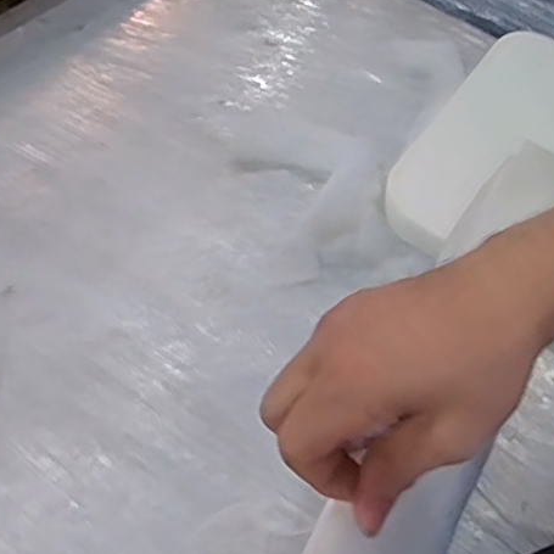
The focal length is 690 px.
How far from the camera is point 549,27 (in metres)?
1.170

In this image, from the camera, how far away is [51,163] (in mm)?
1068

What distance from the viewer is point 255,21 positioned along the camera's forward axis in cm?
120.6

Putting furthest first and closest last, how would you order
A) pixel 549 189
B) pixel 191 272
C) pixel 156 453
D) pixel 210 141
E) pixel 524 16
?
pixel 524 16
pixel 210 141
pixel 191 272
pixel 156 453
pixel 549 189

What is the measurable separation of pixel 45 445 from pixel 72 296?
0.646 feet

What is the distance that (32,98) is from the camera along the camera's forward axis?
112.3cm

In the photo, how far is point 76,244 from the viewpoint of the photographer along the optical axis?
100.6 centimetres

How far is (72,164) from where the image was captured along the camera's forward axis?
3.495 feet

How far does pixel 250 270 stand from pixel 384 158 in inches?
10.30

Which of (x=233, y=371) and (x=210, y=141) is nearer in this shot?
(x=233, y=371)

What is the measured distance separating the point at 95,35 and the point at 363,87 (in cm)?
47.4

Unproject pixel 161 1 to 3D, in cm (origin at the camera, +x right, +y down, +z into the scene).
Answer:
(-21.0, -50.6, 125.5)

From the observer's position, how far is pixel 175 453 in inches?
33.44

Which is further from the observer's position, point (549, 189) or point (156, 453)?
point (156, 453)

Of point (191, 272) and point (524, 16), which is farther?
point (524, 16)

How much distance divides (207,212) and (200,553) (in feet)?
1.466

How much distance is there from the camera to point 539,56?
39.38 inches

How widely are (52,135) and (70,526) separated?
1.866ft

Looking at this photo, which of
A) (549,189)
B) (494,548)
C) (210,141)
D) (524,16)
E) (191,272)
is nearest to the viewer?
(549,189)

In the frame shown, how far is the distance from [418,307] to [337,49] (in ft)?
3.149

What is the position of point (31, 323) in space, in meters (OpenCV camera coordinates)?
(-0.309, 0.055, 0.948)

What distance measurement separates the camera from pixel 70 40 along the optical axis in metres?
1.194

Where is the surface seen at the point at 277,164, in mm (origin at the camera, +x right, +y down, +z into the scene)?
(2, -168, 1024)
